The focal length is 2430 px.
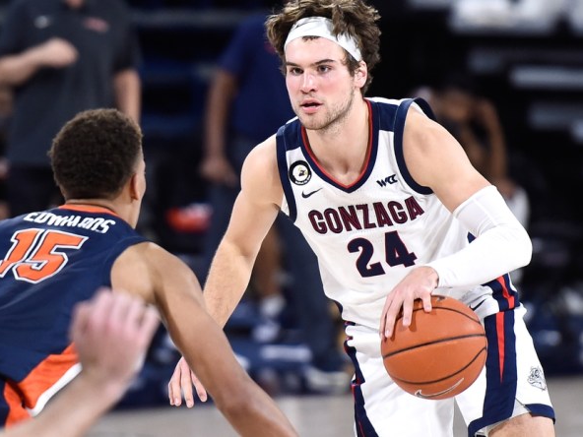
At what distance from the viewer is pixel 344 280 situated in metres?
8.33

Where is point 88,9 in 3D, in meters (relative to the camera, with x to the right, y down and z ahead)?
(-1.10, -1.14, 13.17)

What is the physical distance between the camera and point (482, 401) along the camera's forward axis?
762cm

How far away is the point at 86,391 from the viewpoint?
185 inches

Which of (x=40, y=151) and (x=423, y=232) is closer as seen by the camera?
(x=423, y=232)

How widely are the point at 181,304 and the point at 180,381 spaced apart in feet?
3.99

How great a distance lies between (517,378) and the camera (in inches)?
299

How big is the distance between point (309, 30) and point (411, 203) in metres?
0.67

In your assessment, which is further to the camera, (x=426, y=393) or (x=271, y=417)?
(x=426, y=393)

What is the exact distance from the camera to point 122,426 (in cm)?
1236

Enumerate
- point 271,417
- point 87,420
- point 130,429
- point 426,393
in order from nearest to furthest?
point 87,420, point 271,417, point 426,393, point 130,429

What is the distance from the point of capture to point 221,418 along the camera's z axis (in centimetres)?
1299

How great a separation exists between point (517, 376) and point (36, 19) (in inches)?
239

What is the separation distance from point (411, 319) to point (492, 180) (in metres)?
10.2

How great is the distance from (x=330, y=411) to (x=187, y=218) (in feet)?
21.2

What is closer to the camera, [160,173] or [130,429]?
[130,429]

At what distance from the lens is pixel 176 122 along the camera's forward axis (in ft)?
73.7

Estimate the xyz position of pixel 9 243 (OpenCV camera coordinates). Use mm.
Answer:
(-752, 67, 6467)

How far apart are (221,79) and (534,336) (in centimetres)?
368

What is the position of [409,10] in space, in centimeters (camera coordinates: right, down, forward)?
(104, -184, 2152)

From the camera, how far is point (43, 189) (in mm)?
12819

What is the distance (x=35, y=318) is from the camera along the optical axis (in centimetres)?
607

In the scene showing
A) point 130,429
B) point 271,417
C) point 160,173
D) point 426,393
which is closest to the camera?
point 271,417
